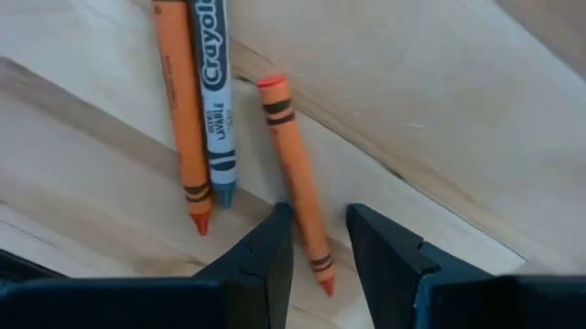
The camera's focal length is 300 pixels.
The blue crayon at (211, 21) sits 7 centimeters from the gripper's fingertips.
The orange-red crayon at (276, 96) sits 5 centimeters from the gripper's fingertips.
